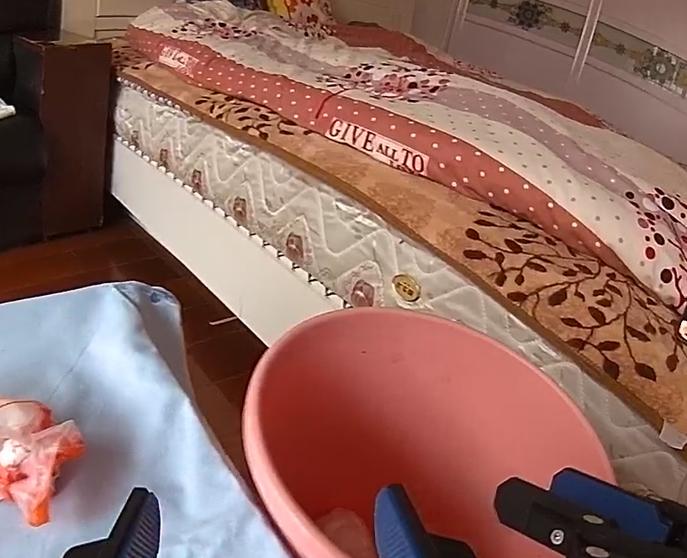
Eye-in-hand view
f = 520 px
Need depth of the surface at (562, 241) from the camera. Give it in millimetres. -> 634 mm, roughly.
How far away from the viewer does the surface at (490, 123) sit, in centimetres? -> It's roughly 72.5 cm from the lens.
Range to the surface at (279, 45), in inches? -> Close to 44.8 in.
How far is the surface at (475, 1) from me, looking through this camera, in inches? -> About 111.6 in.
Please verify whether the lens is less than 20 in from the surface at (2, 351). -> Yes.
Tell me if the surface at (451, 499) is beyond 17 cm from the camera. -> Yes.
